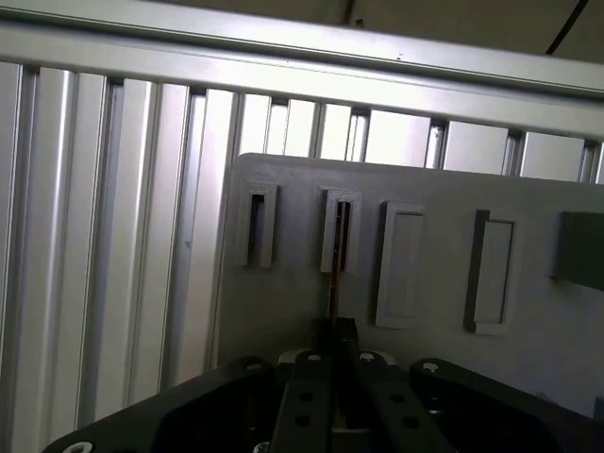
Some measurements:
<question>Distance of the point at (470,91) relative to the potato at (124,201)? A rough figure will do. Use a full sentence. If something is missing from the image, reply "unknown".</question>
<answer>unknown</answer>
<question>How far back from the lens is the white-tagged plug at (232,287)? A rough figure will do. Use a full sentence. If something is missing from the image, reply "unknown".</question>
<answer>unknown</answer>
